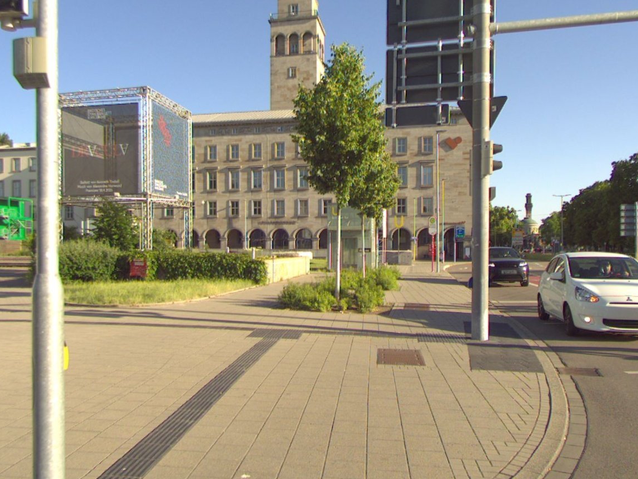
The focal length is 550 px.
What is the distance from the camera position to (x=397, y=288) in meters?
20.1

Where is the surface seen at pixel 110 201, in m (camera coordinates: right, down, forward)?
(-10.31, -1.81, 26.72)

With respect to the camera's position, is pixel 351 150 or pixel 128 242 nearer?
pixel 351 150

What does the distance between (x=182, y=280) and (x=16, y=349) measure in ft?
31.1

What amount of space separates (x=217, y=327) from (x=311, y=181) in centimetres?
546

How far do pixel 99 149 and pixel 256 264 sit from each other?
11.1m

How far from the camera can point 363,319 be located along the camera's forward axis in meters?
11.3

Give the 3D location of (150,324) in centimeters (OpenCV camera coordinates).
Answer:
(-318, 153, 1019)

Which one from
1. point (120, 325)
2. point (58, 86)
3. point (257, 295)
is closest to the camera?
point (58, 86)

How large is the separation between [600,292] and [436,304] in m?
5.13

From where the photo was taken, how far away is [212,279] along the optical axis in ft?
68.0

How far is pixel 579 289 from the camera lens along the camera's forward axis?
10.0 meters

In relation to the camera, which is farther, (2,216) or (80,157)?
(2,216)

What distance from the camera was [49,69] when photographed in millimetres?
2719

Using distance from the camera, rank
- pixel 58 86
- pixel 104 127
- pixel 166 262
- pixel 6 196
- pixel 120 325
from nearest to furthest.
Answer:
pixel 58 86
pixel 120 325
pixel 166 262
pixel 104 127
pixel 6 196

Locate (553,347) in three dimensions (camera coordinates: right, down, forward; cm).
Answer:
(363, 161, 873)

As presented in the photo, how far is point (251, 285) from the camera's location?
19.0m

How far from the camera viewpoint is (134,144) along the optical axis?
2575 centimetres

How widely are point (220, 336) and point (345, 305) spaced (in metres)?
4.52

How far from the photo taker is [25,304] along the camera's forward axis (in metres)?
13.6

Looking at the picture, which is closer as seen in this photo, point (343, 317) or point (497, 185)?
point (497, 185)

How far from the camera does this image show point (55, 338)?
8648 millimetres

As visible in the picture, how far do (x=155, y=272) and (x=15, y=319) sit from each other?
10.6 metres
